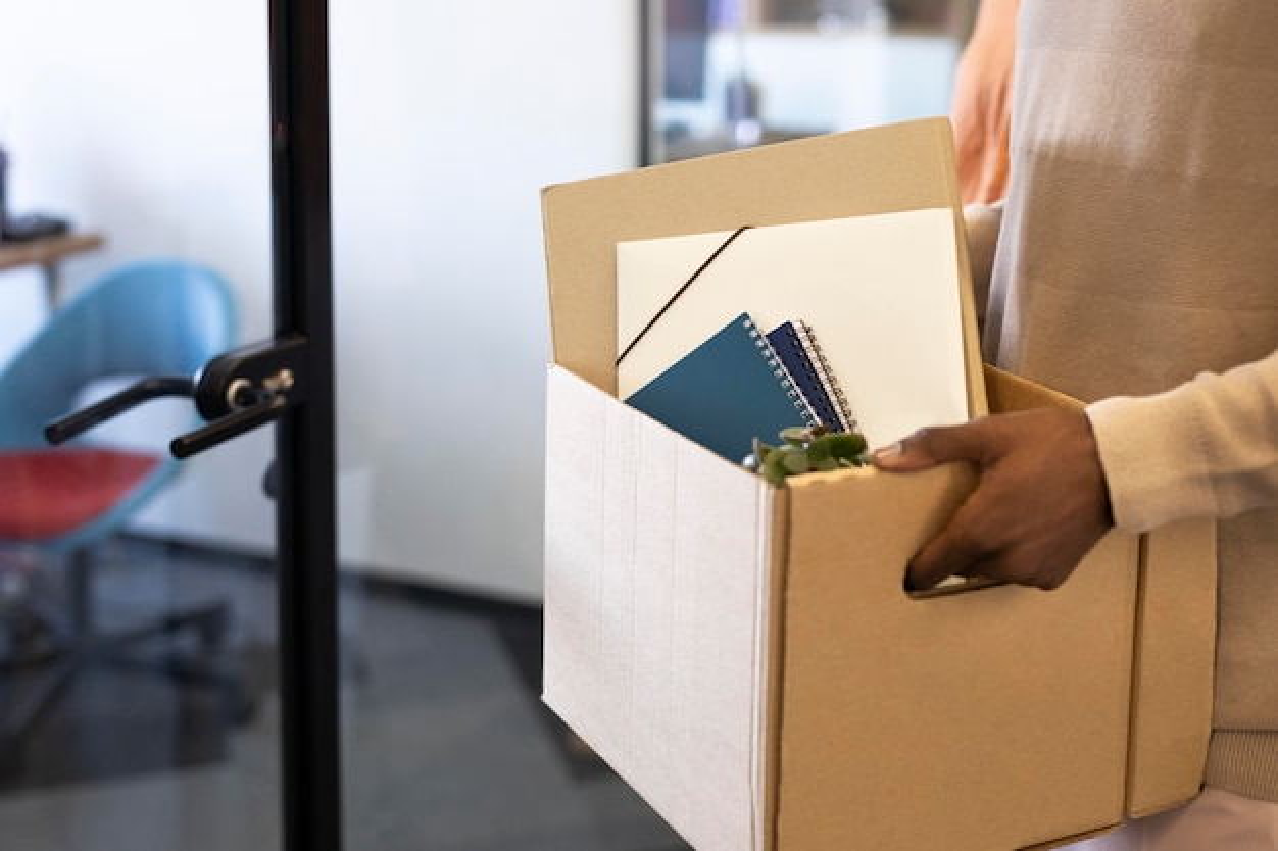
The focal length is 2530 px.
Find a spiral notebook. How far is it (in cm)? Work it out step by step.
Position in the image: (727, 392)
Opposite edges: (625, 398), (797, 390)
Size in pixels = √((797 − 625)² + (398 − 390)²) = 172 px
Physical size ≈ 13.8 cm
Depth = focal length × physical size / size in pixels = 2530 × 13.8 / 172 = 203.0 cm
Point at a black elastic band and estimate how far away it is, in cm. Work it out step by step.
Position in the image: (680, 290)
Opposite edges: (617, 364), (746, 225)
Size in pixels = √((746 − 617)² + (364 − 225)²) = 190 px
Physical size ≈ 15.5 cm
Depth = focal length × physical size / size in pixels = 2530 × 15.5 / 190 = 206.4 cm
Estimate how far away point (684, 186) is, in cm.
206.8
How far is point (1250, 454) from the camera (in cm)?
194.4
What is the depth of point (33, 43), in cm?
281.5
